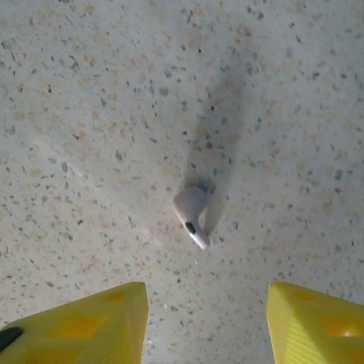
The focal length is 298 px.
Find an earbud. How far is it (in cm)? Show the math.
Pixel: (191, 214)
Edge pixels: (191, 185), (191, 237)
Span in the image = 237 − 185 = 52 px
Real span ≈ 2.5 cm
Depth = focal length × real span ÷ span in the image = 298 × 2.5 ÷ 52 = 14.3 cm
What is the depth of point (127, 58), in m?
0.116
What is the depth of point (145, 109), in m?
0.124
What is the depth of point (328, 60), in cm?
11.3
